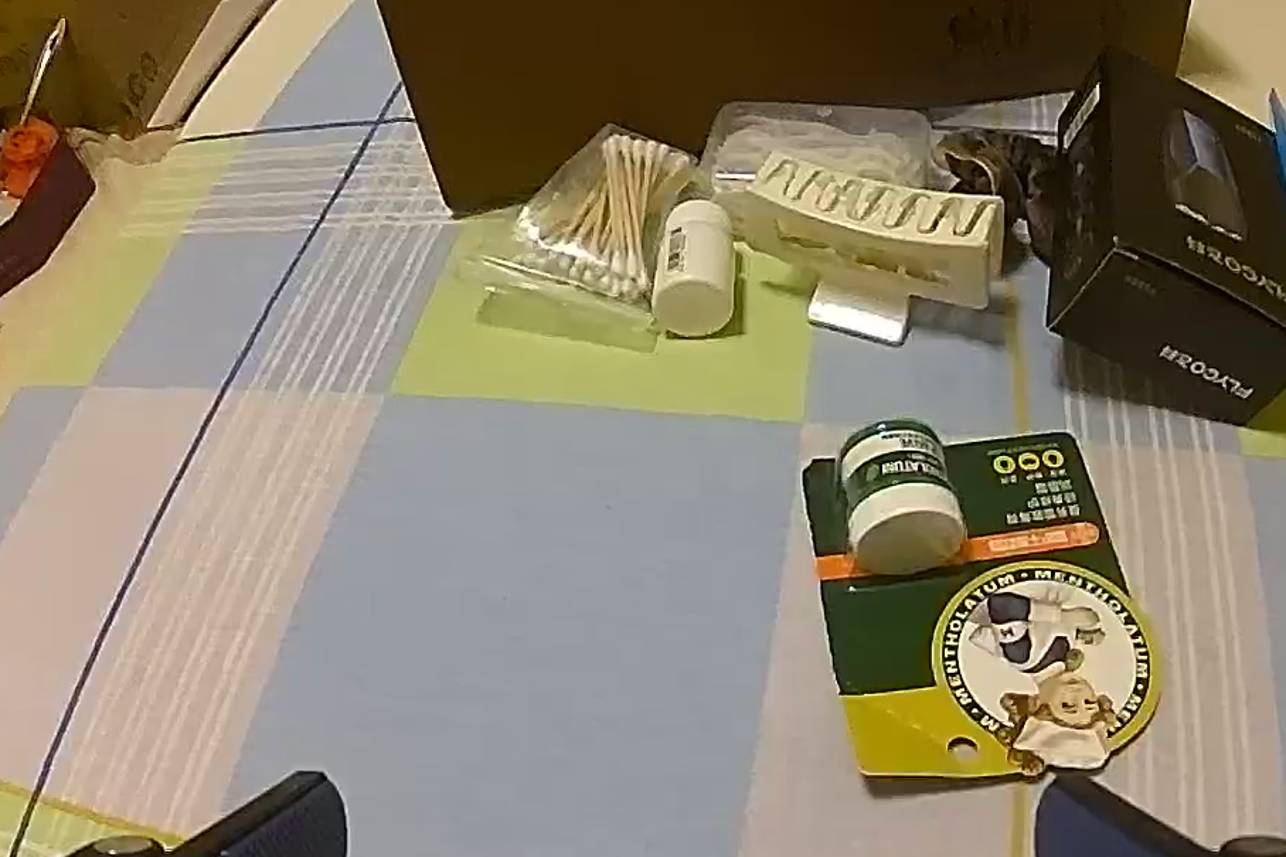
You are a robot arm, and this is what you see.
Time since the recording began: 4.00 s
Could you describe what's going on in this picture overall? Assorted small household and personal care items sit on a checked cloth in blue, green and pale tones. Toward the back are a pack of cotton swabs, a white bottle, a cream-colored holder with wavy slots and a black box, with a large brown surface behind them. Nearer the front, a small jar rests on a green and yellow card, and two dark gripper fingers show at the bottom edge.
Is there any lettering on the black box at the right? Yes, there is.
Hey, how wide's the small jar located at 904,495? 30 millimeters.
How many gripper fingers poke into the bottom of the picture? Two gripper fingers are visible.
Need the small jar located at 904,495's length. 44 millimeters.
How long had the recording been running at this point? It had been running for 4.00 s.
